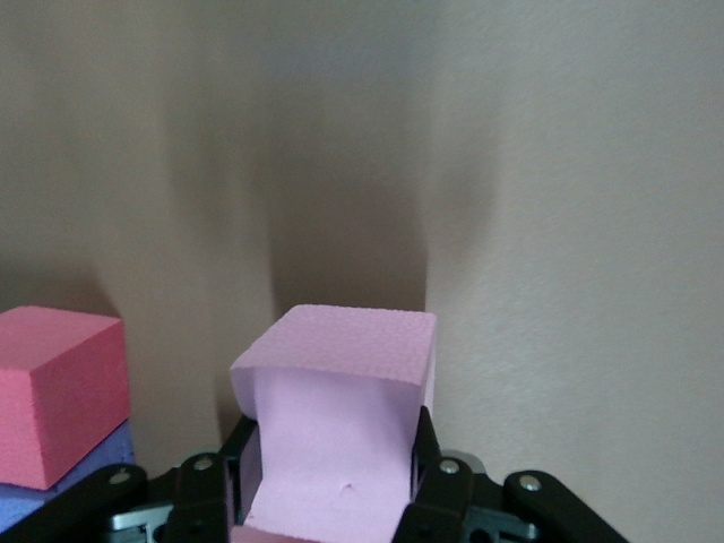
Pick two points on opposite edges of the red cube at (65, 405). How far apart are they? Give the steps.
Actual size ≈ 8.3 cm
Opposite edges: (65, 310), (65, 474)
Size in pixels = 474 − 310 = 164 px
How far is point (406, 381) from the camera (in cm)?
12.2
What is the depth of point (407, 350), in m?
0.143
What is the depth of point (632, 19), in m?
0.163
